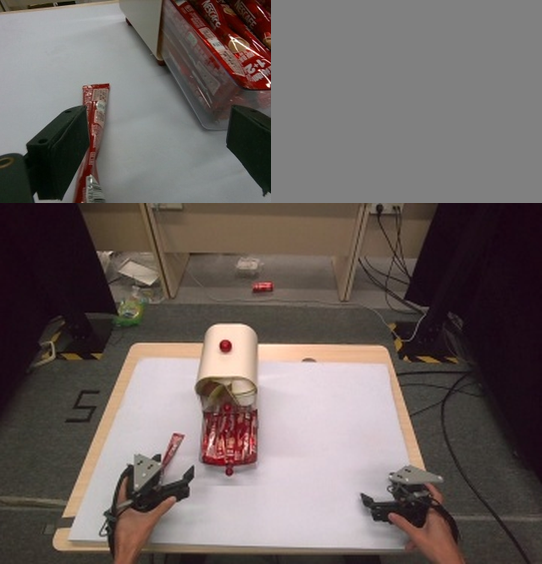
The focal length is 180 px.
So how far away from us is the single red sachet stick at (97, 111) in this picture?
6.0 in
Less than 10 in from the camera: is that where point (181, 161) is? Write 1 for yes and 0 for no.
1
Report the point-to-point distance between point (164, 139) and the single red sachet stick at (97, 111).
2.4 in
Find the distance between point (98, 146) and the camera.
5.4 in
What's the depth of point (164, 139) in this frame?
5.9 in
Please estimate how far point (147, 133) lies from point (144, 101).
1.5 in
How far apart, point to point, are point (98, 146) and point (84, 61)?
5.1 in
